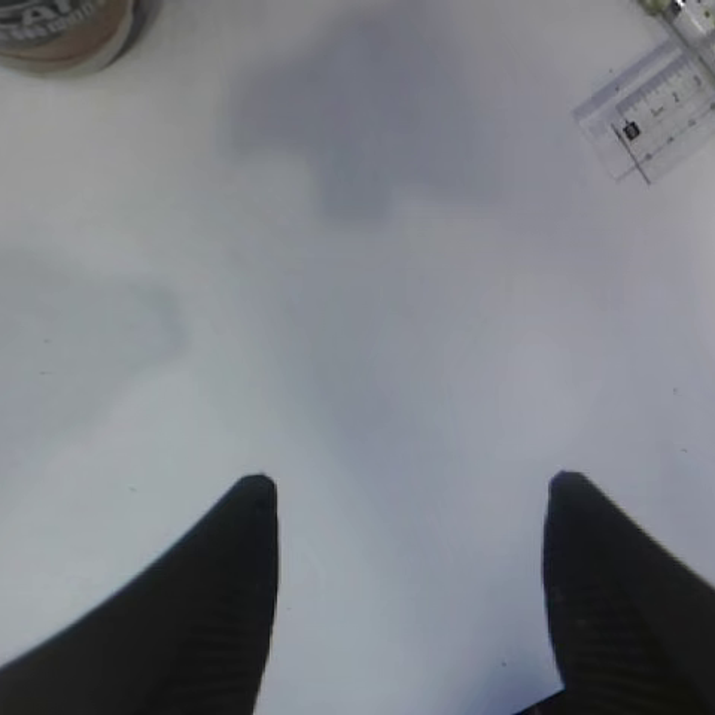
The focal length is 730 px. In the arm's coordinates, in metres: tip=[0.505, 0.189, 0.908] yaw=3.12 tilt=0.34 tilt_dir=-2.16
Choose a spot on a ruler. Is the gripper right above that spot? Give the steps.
Ruler: at (662, 107)
Going straight down, the gripper lands at: (334, 392)
Offset right in the picture ~ 0.117 m
Offset up in the picture ~ 0.102 m
Picture right, in the arm's axes = (cos(yaw), sin(yaw)) = (cos(3.12), sin(3.12)) = (-1.000, 0.022)
Picture up, in the arm's axes = (-sin(yaw), cos(yaw)) = (-0.022, -1.000)
Move = offset right * picture right + offset up * picture up = 0.117 * (-1.000, 0.022) + 0.102 * (-0.022, -1.000) = (-0.119, -0.099) m
Target = tip + move = (0.505, 0.189) + (-0.119, -0.099) = (0.386, 0.090) m
Distance to move = sqrt((-0.119)**2 + (-0.099)**2) = 0.155 m
Lined up (within 0.02 m)? 0.155 >= 0.02, so no
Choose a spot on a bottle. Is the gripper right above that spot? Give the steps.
Bottle: at (33, 36)
Going straight down, the gripper lands at: (334, 392)
Offset right in the picture ~ -0.081 m
Offset up in the picture ~ 0.100 m
Picture right, in the arm's axes = (cos(yaw), sin(yaw)) = (cos(3.12), sin(3.12)) = (-1.000, 0.022)
Picture up, in the arm's axes = (-sin(yaw), cos(yaw)) = (-0.022, -1.000)
Move = offset right * picture right + offset up * picture up = -0.081 * (-1.000, 0.022) + 0.100 * (-0.022, -1.000) = (0.079, -0.102) m
Target = tip + move = (0.505, 0.189) + (0.079, -0.102) = (0.584, 0.087) m
Distance to move = sqrt(0.079**2 + (-0.102)**2) = 0.129 m
Lined up (within 0.02 m)? 0.129 >= 0.02, so no
